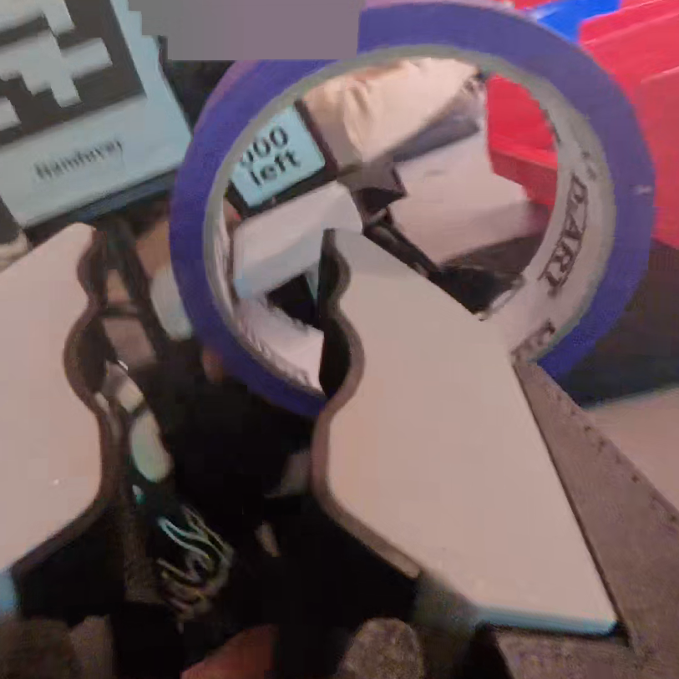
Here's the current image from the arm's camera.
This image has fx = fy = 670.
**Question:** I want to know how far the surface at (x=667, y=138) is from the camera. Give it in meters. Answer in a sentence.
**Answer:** The surface at (x=667, y=138) is at a depth of 0.388 m.

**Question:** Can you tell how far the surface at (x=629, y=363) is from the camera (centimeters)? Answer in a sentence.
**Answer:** The distance from the camera to the surface at (x=629, y=363) is 31.0 cm.

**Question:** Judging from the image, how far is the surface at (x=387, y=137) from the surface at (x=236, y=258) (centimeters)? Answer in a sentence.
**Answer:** From the surface at (x=387, y=137) to the surface at (x=236, y=258) it is 81.6 cm.

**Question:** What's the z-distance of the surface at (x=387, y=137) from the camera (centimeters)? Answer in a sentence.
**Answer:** The camera sees the surface at (x=387, y=137) at a depth of 92.5 cm.

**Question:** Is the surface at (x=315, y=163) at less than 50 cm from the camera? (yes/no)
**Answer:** yes

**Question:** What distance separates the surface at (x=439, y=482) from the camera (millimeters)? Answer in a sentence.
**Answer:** The estimated depth of the surface at (x=439, y=482) from the camera is 81 mm.

